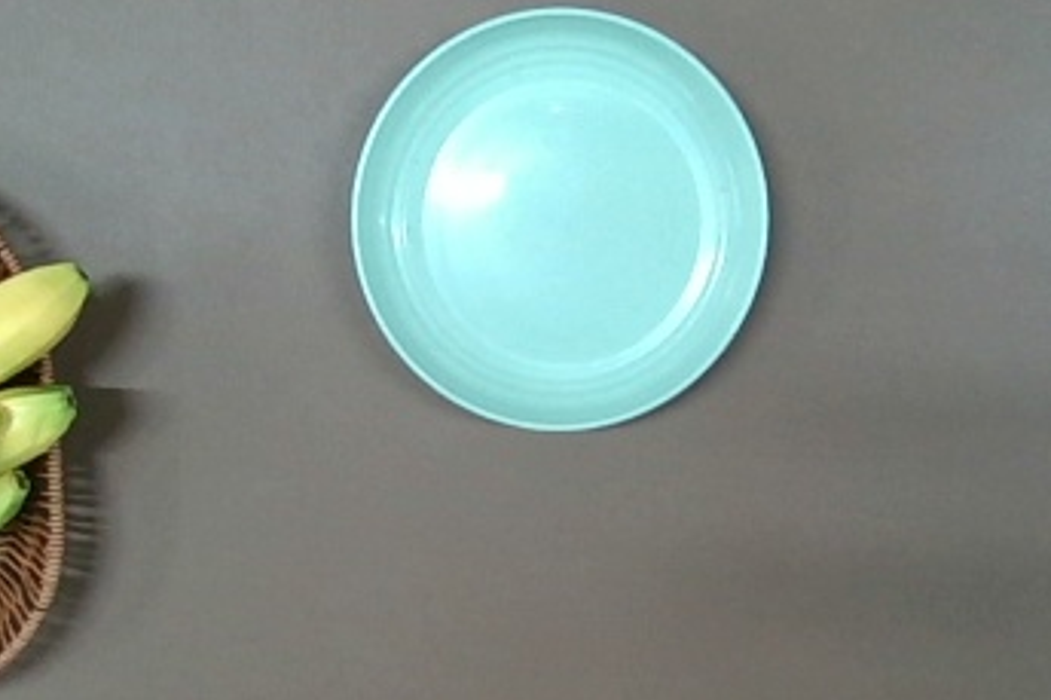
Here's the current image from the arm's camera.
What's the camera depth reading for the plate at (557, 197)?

22.7 inches

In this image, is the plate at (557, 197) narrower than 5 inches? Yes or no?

no

